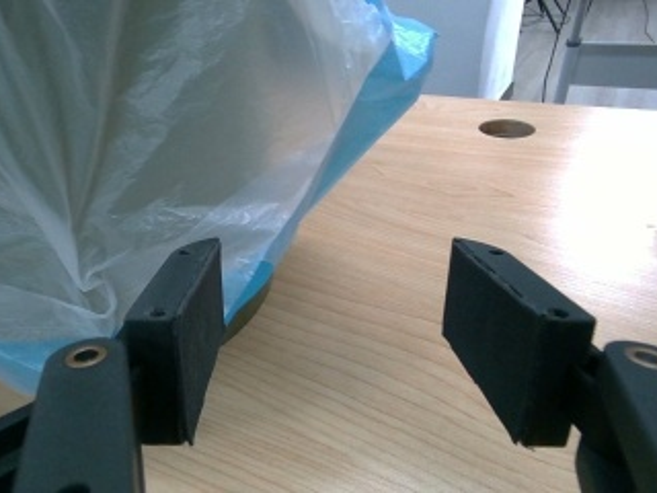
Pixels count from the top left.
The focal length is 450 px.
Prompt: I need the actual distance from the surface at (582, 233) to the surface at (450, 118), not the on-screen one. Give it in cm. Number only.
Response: 22

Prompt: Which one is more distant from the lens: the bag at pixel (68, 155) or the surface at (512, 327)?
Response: bag at pixel (68, 155)

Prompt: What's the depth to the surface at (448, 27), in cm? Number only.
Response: 166

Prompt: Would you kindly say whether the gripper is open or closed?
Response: The gripper is open, with a wide gap between its fingers.

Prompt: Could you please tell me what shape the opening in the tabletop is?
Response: The opening in the tabletop is round.

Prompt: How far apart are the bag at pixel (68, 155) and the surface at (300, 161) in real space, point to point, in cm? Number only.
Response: 8

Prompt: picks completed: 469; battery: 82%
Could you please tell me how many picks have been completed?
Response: So far, 469 picks have been completed.

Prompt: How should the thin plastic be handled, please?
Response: Gently, to avoid tearing it.

